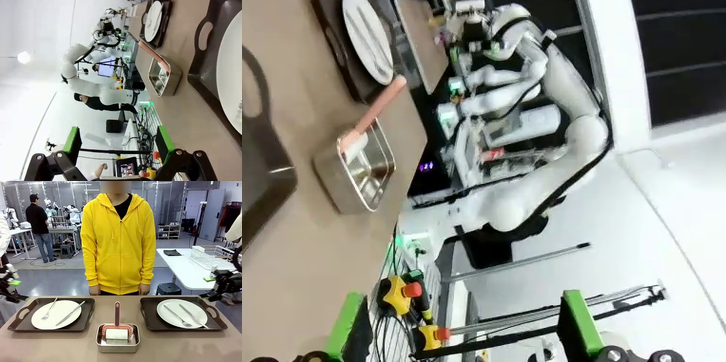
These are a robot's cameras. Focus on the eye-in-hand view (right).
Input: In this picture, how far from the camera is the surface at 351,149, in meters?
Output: 0.50 meters
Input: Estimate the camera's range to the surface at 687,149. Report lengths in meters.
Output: 4.11 meters
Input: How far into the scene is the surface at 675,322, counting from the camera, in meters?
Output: 2.22 meters
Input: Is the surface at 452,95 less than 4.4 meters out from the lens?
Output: yes
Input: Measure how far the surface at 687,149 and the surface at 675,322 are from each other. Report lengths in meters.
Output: 2.73 meters
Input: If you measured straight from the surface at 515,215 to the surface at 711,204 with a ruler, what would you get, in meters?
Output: 3.14 meters
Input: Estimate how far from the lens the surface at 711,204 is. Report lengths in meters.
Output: 3.10 meters
